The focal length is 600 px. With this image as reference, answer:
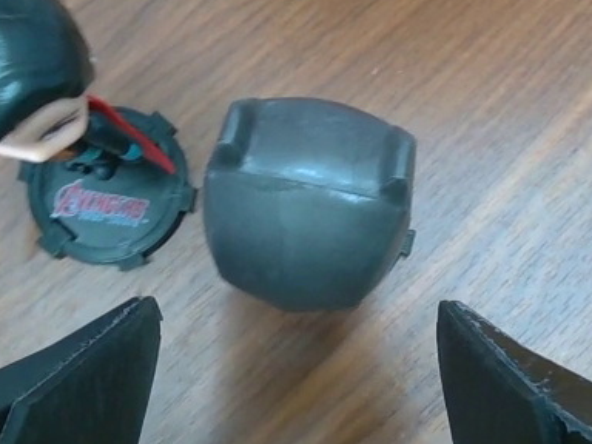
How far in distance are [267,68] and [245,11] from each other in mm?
23

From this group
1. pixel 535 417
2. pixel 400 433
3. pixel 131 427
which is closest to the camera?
pixel 535 417

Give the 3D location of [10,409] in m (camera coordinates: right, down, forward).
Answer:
(-0.039, 0.025, 0.083)

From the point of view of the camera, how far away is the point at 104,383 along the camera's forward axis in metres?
0.114

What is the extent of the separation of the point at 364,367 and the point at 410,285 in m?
0.031

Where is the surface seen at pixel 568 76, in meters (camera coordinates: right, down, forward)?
(0.096, -0.052, 0.206)

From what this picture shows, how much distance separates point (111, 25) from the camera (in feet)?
0.706

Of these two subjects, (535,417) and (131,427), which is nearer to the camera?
(535,417)

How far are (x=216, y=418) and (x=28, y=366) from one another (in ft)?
0.351

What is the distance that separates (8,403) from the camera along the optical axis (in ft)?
0.281

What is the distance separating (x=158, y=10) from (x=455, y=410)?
0.549 feet

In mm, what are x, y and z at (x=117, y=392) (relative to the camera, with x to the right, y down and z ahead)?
(-35, 34, 121)

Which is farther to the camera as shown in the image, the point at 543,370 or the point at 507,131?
the point at 507,131

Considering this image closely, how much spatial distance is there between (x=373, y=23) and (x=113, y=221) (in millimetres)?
113

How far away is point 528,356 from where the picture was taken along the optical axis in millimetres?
102

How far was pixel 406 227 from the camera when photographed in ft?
0.393

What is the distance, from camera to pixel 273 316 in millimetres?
201

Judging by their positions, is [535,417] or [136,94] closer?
[535,417]

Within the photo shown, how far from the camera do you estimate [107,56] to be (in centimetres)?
21.4

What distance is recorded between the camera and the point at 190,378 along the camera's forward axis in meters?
0.200

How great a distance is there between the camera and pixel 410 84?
0.683 feet

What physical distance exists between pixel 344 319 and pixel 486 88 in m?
0.094

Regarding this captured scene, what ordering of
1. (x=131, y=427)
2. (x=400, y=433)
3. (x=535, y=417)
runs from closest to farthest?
(x=535, y=417)
(x=131, y=427)
(x=400, y=433)
